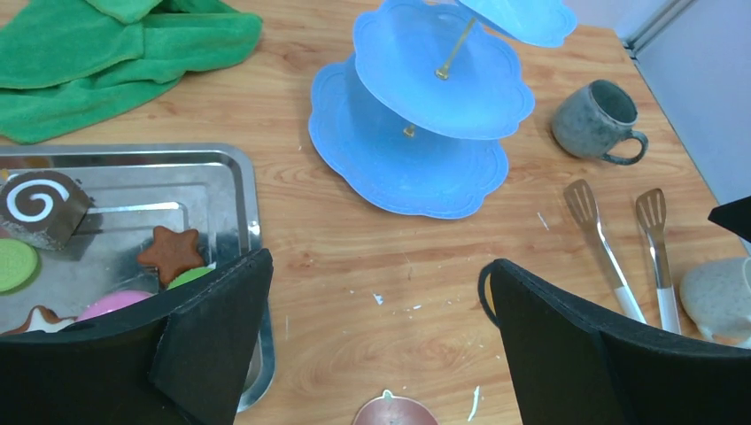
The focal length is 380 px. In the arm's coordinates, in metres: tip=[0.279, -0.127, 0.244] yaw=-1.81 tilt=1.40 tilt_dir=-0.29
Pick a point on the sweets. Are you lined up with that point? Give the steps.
Sweets: at (170, 251)
Spot straight below the gripper: (309, 359)
Offset right in the image ≈ -0.133 m
Offset up in the image ≈ 0.076 m
Image right, in the arm's axes = (cos(yaw), sin(yaw)) = (cos(-1.81), sin(-1.81)) = (-0.237, -0.972)
Image up, in the arm's axes = (-sin(yaw), cos(yaw)) = (0.972, -0.237)
Move = offset right × image right + offset up × image up = -0.133 × (-0.237, -0.972) + 0.076 × (0.972, -0.237) = (0.105, 0.111) m
New position = tip + move = (0.279, -0.127) + (0.105, 0.111) = (0.384, -0.016) m
Length of the move = √(0.105² + 0.111²) = 0.153 m
Lined up (within 0.02 m)? 0.153 ≥ 0.02, so no
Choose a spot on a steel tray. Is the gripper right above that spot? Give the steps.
Steel tray: at (237, 186)
Spot straight below the gripper: (309, 359)
Offset right in the image ≈ -0.093 m
Offset up in the image ≈ 0.159 m
Image right, in the arm's axes = (cos(yaw), sin(yaw)) = (cos(-1.81), sin(-1.81)) = (-0.237, -0.972)
Image up, in the arm's axes = (-sin(yaw), cos(yaw)) = (0.972, -0.237)
Move = offset right × image right + offset up × image up = -0.093 × (-0.237, -0.972) + 0.159 × (0.972, -0.237) = (0.177, 0.053) m
New position = tip + move = (0.279, -0.127) + (0.177, 0.053) = (0.456, -0.074) m
Length of the move = √(0.177² + 0.053²) = 0.185 m
Lined up (within 0.02 m)? 0.185 ≥ 0.02, so no
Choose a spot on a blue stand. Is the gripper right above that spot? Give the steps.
Blue stand: at (416, 168)
Spot straight below the gripper: (309, 359)
Offset right in the image ≈ 0.102 m
Offset up in the image ≈ 0.226 m
Image right, in the arm's axes = (cos(yaw), sin(yaw)) = (cos(-1.81), sin(-1.81)) = (-0.237, -0.972)
Image up, in the arm's axes = (-sin(yaw), cos(yaw)) = (0.972, -0.237)
Move = offset right × image right + offset up × image up = 0.102 × (-0.237, -0.972) + 0.226 × (0.972, -0.237) = (0.195, -0.153) m
New position = tip + move = (0.279, -0.127) + (0.195, -0.153) = (0.474, -0.280) m
Length of the move = √(0.195² + (-0.153)²) = 0.248 m
Lined up (within 0.02 m)? 0.248 ≥ 0.02, so no
